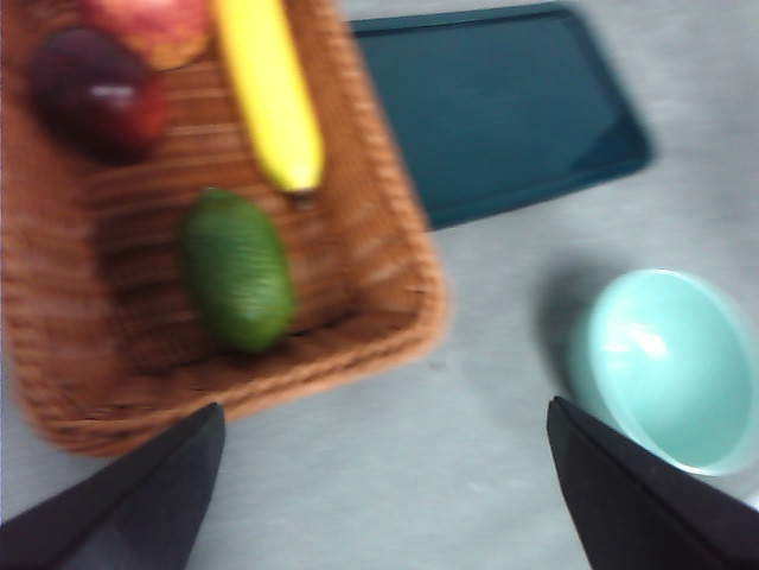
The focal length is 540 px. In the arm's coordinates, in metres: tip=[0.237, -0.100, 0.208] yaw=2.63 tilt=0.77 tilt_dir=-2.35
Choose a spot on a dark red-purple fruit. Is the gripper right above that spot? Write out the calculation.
Dark red-purple fruit: pixel (96, 92)
Spot straight below the gripper: (305, 463)
Gap right in the picture ≈ -0.114 m
Gap up in the picture ≈ 0.161 m
Picture right, in the arm's axes = (cos(yaw), sin(yaw)) = (cos(2.63), sin(2.63)) = (-0.872, 0.490)
Picture up, in the arm's axes = (-sin(yaw), cos(yaw)) = (-0.490, -0.872)
Move = gap right · picture right + gap up · picture up = -0.114 · (-0.872, 0.490) + 0.161 · (-0.490, -0.872) = (0.021, -0.196) m
Goal = tip + move = (0.237, -0.100) + (0.021, -0.196) = (0.258, -0.296) m
Length of the move = √(0.021² + (-0.196)²) = 0.197 m
Lined up (within 0.02 m)? 0.197 ≥ 0.02, so no
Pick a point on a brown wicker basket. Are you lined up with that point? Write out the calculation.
Brown wicker basket: pixel (391, 286)
Spot straight below the gripper: (305, 463)
Gap right in the picture ≈ 0.039 m
Gap up in the picture ≈ 0.093 m
Picture right, in the arm's axes = (cos(yaw), sin(yaw)) = (cos(2.63), sin(2.63)) = (-0.872, 0.490)
Picture up, in the arm's axes = (-sin(yaw), cos(yaw)) = (-0.490, -0.872)
Move = gap right · picture right + gap up · picture up = 0.039 · (-0.872, 0.490) + 0.093 · (-0.490, -0.872) = (-0.080, -0.062) m
Goal = tip + move = (0.237, -0.100) + (-0.080, -0.062) = (0.157, -0.162) m
Length of the move = √((-0.080)² + (-0.062)²) = 0.101 m
Lined up (within 0.02 m)? 0.101 ≥ 0.02, so no
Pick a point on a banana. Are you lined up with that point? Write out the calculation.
Banana: pixel (270, 89)
Spot straight below the gripper: (305, 463)
Gap right in the picture ≈ -0.036 m
Gap up in the picture ≈ 0.197 m
Picture right, in the arm's axes = (cos(yaw), sin(yaw)) = (cos(2.63), sin(2.63)) = (-0.872, 0.490)
Picture up, in the arm's axes = (-sin(yaw), cos(yaw)) = (-0.490, -0.872)
Move = gap right · picture right + gap up · picture up = -0.036 · (-0.872, 0.490) + 0.197 · (-0.490, -0.872) = (-0.065, -0.189) m
Goal = tip + move = (0.237, -0.100) + (-0.065, -0.189) = (0.172, -0.289) m
Length of the move = √((-0.065)² + (-0.189)²) = 0.200 m
Lined up (within 0.02 m)? 0.200 ≥ 0.02, so no
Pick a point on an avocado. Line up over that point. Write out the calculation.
Avocado: pixel (237, 271)
Spot straight below the gripper: (305, 463)
Gap right in the picture ≈ -0.044 m
Gap up in the picture ≈ 0.084 m
Picture right, in the arm's axes = (cos(yaw), sin(yaw)) = (cos(2.63), sin(2.63)) = (-0.872, 0.490)
Picture up, in the arm's axes = (-sin(yaw), cos(yaw)) = (-0.490, -0.872)
Move = gap right · picture right + gap up · picture up = -0.044 · (-0.872, 0.490) + 0.084 · (-0.490, -0.872) = (-0.003, -0.095) m
Goal = tip + move = (0.237, -0.100) + (-0.003, -0.095) = (0.234, -0.195) m
Length of the move = √((-0.003)² + (-0.095)²) = 0.095 m
Already lined up (within 0.02 m)? 0.095 ≥ 0.02, so no
